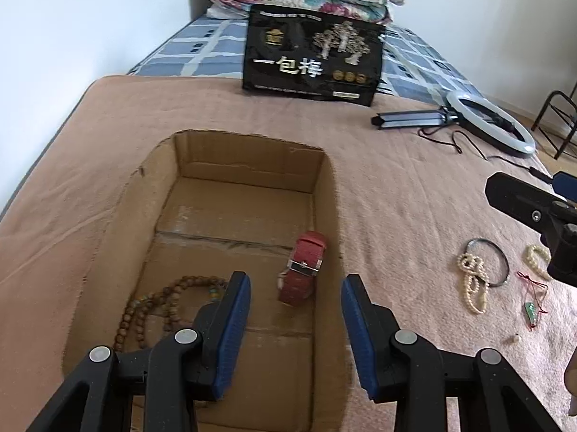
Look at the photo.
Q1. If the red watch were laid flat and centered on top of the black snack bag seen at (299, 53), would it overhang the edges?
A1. no

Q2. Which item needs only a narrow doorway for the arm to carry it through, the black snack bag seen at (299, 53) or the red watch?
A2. the red watch

